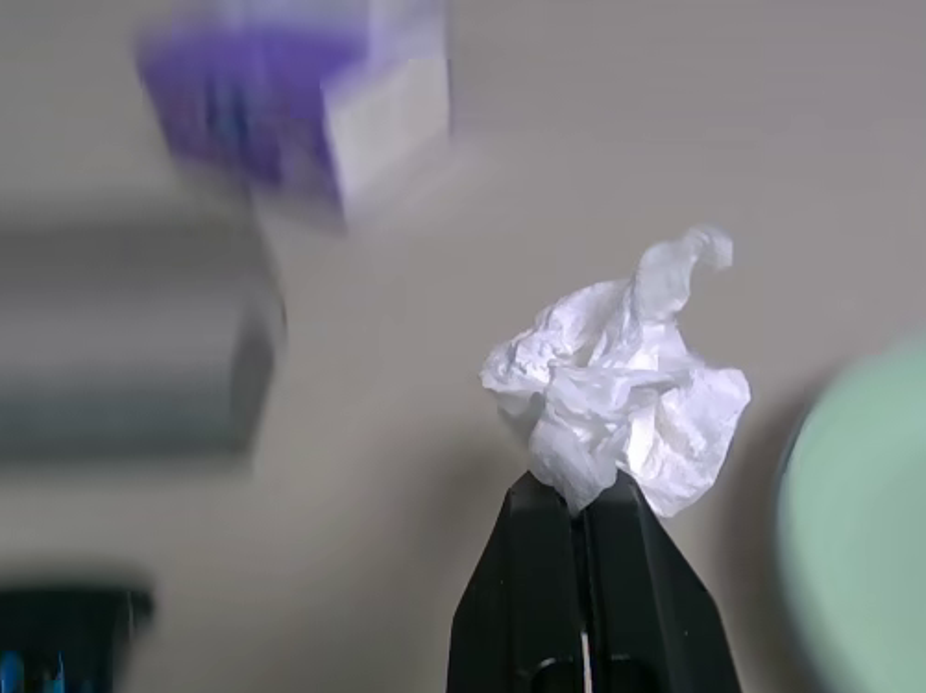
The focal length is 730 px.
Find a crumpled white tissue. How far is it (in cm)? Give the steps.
Position in the image: (620, 389)
Edge pixels: (590, 286), (708, 489)
Apparent span = √((708 − 590)² + (489 − 286)²) = 235 px
Real span ≈ 4.4 cm
Depth = focal length × real span / apparent span = 730 × 4.4 / 235 = 13.7 cm
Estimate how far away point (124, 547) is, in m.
0.219
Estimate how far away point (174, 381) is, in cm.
23.1
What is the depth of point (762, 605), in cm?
19.9
